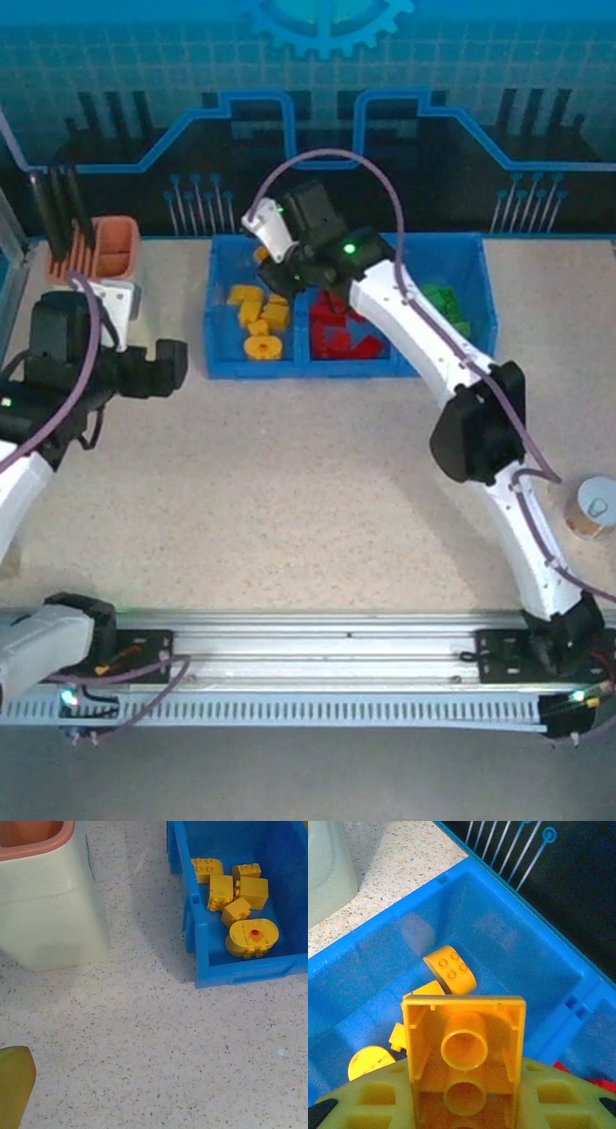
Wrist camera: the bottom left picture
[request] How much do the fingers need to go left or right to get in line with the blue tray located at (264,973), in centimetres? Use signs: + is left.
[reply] -10.0
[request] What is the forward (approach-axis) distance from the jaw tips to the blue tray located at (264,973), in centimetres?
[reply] 22.9
